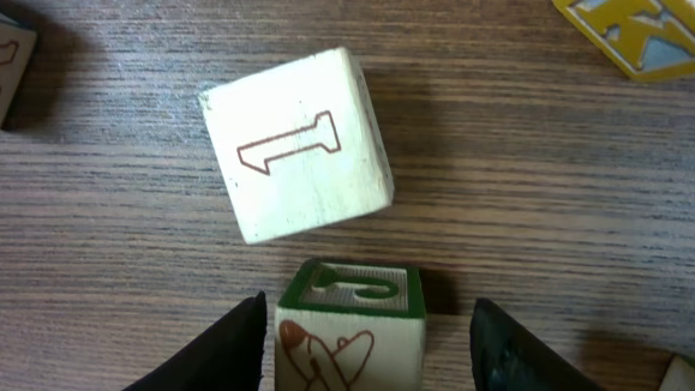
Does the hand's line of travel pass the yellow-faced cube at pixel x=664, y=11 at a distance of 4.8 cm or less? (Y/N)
N
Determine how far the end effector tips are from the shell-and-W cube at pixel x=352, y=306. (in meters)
approx. 0.017 m
